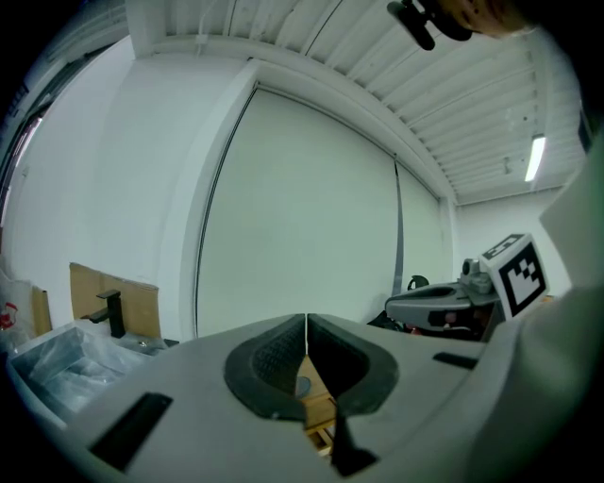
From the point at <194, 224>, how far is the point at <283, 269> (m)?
I'd say 0.524 m.

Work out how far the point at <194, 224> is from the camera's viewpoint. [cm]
I'd say 55.3 cm.

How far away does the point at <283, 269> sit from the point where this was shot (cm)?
Its depth is about 82.2 cm.

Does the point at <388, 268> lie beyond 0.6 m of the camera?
yes

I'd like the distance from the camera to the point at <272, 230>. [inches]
About 31.9 in.

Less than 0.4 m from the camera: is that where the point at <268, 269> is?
no

